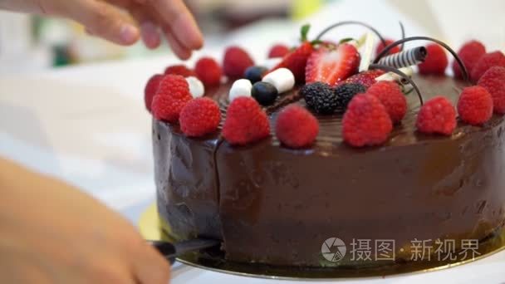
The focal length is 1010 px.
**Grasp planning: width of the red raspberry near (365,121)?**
I'd put it at 23 mm.

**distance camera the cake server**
That's 516 mm.

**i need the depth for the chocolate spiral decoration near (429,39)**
I'd estimate 540 mm.

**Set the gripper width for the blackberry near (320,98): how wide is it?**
15 mm, roughly.

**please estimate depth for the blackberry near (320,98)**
It's 525 mm away.

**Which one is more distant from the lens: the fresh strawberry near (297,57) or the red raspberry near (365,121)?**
The fresh strawberry is farther.

